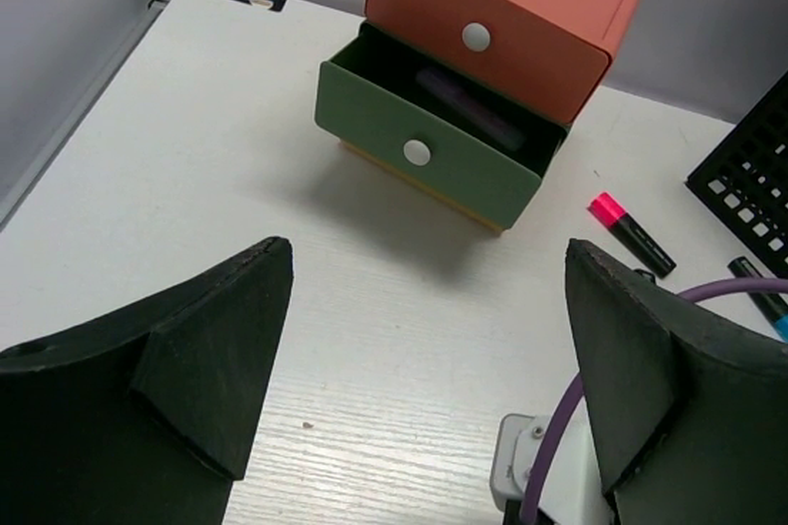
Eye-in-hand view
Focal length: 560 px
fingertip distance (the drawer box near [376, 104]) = 28 centimetres
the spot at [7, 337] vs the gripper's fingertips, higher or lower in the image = lower
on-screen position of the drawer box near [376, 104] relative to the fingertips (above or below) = above
